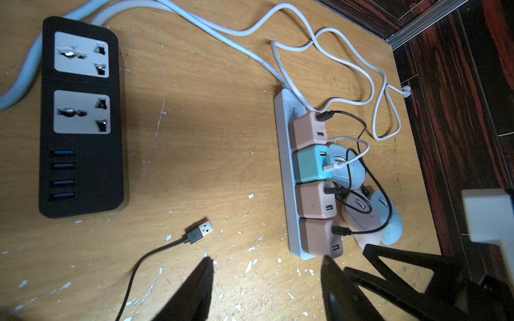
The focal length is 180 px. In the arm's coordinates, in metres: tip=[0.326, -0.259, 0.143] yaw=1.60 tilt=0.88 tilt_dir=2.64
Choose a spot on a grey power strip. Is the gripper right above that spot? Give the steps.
Grey power strip: at (290, 109)
Spot straight below the gripper: (204, 237)
Error right in the picture ~ 0.103 m
Error up in the picture ~ 0.162 m
Picture right, in the arm's axes = (cos(yaw), sin(yaw)) = (cos(1.60), sin(1.60)) = (-0.029, 1.000)
Picture up, in the arm's axes = (-sin(yaw), cos(yaw)) = (-1.000, -0.029)
Move = error right * picture right + error up * picture up = 0.103 * (-0.029, 1.000) + 0.162 * (-1.000, -0.029) = (-0.165, 0.098) m
Target = tip + move = (0.326, -0.259) + (-0.165, 0.098) = (0.161, -0.161) m
Distance to move = sqrt((-0.165)**2 + 0.098**2) = 0.192 m
Lined up (within 0.02 m)? 0.192 >= 0.02, so no
